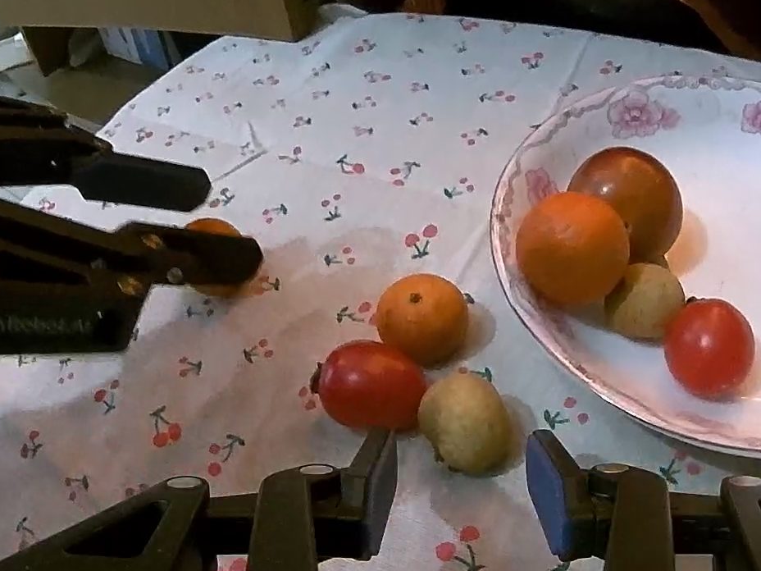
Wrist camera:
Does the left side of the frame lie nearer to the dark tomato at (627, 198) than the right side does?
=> no
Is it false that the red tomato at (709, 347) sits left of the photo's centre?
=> yes
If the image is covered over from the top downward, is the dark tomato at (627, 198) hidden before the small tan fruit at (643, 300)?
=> yes
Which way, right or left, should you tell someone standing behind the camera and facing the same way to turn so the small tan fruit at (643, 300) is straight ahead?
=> right
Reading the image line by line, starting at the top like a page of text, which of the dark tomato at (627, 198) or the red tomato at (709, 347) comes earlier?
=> the dark tomato
